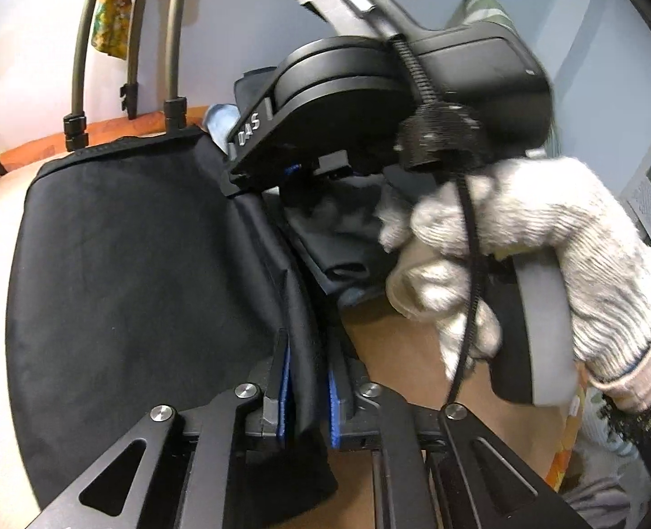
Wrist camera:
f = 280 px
Is point (213,319) more remote from the camera than point (483,443)? (Y/N) Y
Find the distance between point (408,386) and the camera. Report lengths in inches. It's about 6.5 inches away.
Point (410,405) or point (389,370), which one's closer? Should be point (410,405).
How far from the camera would you say point (272,374) is (inches)? Its depth is about 3.4 inches.
In this picture, how far from the camera is point (346,285) (inches)? Somewhere near 5.8 inches.
Estimate how far point (272,374) lies from point (410,405) in the physical scene. Report lengths in inches. Roughly 1.8 inches.
